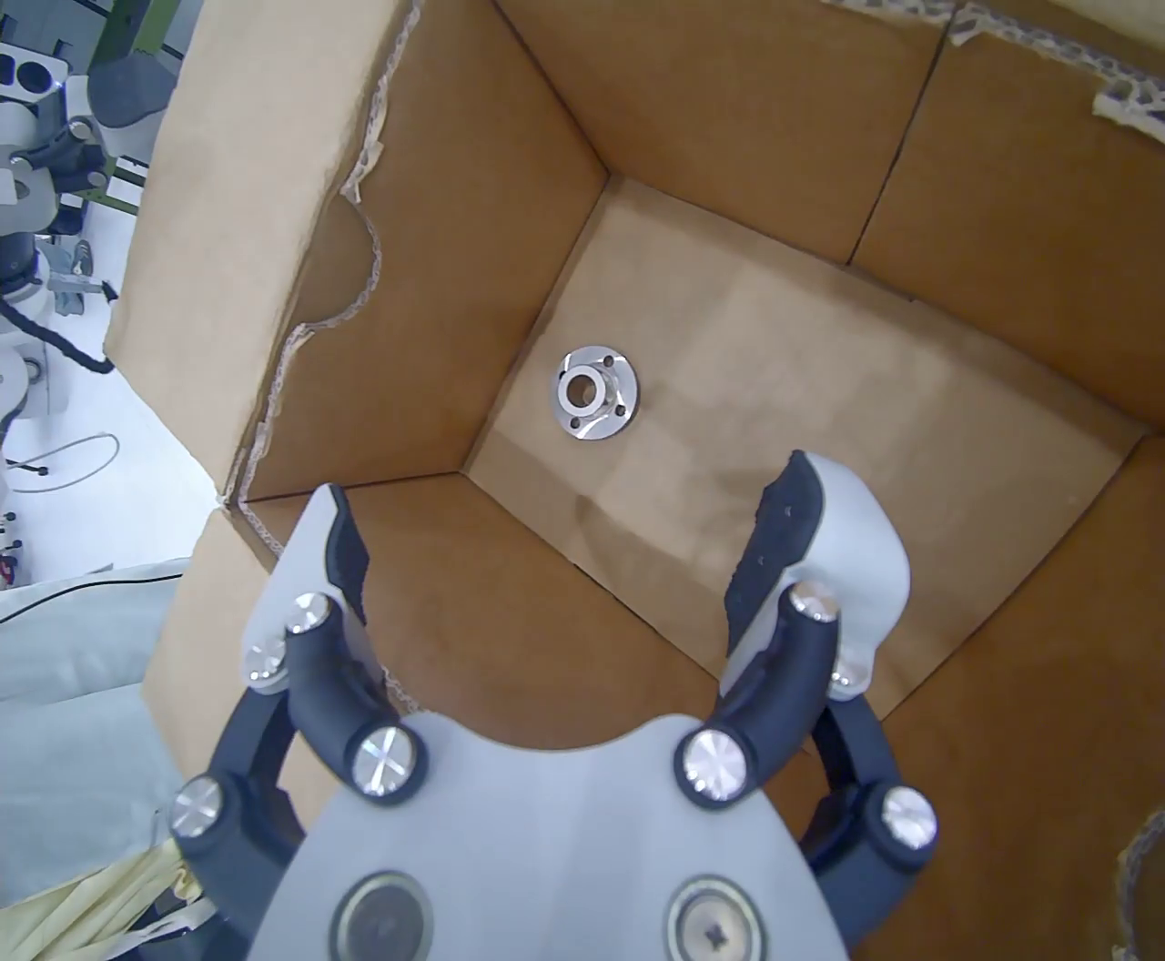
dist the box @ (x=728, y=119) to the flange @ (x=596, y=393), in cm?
~14 cm
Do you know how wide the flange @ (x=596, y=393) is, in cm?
roughly 5 cm
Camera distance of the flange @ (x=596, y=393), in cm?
It's 24 cm away.
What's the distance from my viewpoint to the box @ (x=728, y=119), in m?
Roughly 0.14 m from the viewpoint.
